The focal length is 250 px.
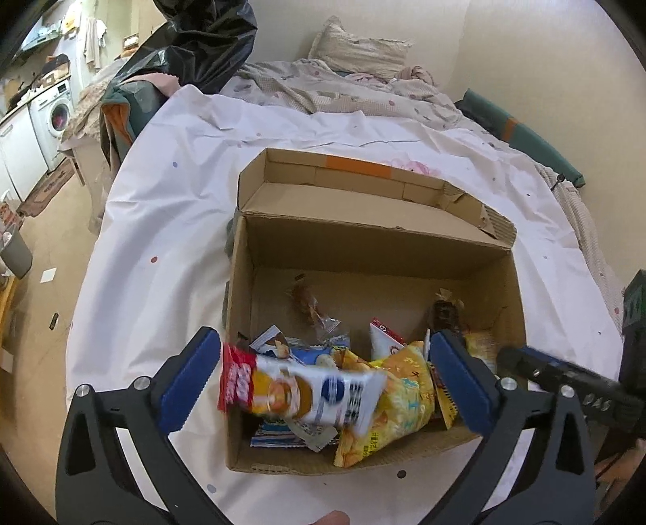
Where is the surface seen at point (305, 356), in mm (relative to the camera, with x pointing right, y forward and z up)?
(-16, 198, -82)

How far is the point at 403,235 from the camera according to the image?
201mm

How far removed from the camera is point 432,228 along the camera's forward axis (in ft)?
0.69

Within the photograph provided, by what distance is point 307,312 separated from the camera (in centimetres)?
24.1

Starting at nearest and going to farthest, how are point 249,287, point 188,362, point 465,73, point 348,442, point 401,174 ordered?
1. point 188,362
2. point 348,442
3. point 249,287
4. point 401,174
5. point 465,73

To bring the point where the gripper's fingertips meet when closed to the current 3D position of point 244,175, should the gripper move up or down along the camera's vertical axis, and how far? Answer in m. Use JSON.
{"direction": "up", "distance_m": 0.101}

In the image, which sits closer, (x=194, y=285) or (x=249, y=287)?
(x=249, y=287)

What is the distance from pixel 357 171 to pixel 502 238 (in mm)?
221

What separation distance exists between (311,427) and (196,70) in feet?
2.38

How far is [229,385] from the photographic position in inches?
5.01

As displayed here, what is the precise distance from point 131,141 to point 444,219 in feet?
1.67

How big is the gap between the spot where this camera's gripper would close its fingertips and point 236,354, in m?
0.06

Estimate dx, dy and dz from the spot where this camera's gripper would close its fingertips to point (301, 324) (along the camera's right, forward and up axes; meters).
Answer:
(-0.023, 0.119, -0.032)

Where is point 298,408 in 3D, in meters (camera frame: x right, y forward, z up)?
(-0.016, 0.131, -0.090)

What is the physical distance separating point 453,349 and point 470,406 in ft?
0.09

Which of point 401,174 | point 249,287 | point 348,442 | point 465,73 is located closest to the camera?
point 348,442

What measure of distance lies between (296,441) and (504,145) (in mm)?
1214

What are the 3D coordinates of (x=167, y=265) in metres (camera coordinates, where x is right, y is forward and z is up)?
(-0.202, 0.276, -0.009)

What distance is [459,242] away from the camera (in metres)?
0.21

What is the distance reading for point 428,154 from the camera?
24.20 inches

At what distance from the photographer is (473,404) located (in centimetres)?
6.4

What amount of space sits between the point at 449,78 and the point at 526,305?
174.9 centimetres

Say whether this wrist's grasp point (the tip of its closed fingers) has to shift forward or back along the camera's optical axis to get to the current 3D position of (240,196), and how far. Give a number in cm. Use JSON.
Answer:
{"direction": "forward", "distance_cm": 4.3}

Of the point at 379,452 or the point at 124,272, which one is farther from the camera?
the point at 124,272

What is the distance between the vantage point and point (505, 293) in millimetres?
226

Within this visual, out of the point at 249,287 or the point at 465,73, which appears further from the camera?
the point at 465,73

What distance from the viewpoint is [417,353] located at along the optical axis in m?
0.19
